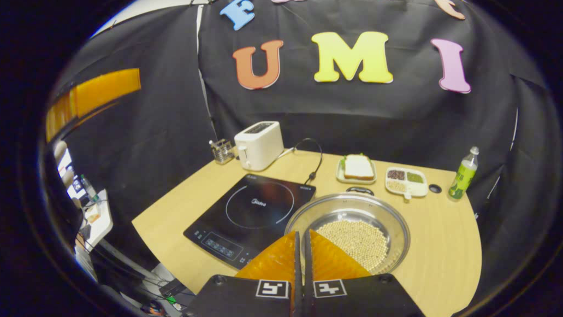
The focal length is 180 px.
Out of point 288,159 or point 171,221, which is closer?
point 171,221

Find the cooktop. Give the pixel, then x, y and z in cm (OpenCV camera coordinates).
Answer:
[252, 217], at (-7.7, 16.7, 41.9)

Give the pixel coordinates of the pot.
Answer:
(354, 230)

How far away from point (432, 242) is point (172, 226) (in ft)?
2.502

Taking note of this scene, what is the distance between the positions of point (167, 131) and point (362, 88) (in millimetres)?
1080

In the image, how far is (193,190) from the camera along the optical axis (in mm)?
627

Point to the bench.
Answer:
(443,247)

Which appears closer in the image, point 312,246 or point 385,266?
point 312,246

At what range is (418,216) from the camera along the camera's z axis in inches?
14.66

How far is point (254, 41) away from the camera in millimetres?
729

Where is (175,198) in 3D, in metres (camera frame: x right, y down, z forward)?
(-0.425, 0.170, 0.589)

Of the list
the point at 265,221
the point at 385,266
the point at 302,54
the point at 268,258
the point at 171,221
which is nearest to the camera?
the point at 268,258

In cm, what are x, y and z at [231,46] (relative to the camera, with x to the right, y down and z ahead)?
(-29.5, -70.0, 76.6)

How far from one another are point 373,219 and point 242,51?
3.442ft

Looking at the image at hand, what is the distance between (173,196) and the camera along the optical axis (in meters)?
0.600

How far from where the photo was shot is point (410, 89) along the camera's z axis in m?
0.559

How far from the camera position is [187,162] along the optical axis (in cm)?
98.8

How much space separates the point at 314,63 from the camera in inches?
28.32

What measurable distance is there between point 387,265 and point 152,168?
52.48 inches

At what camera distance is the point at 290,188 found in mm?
520
